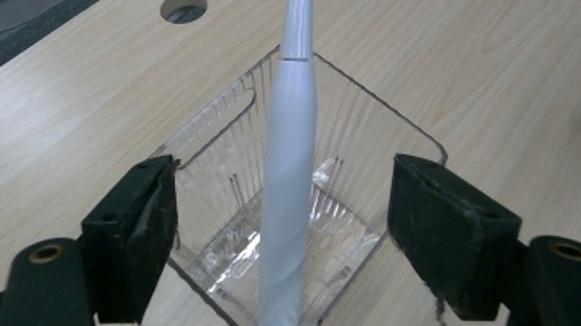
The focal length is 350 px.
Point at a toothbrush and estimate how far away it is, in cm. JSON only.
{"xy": [291, 121], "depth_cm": 15.1}
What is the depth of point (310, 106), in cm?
15.2
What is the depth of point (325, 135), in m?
0.201
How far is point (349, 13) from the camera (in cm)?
34.7
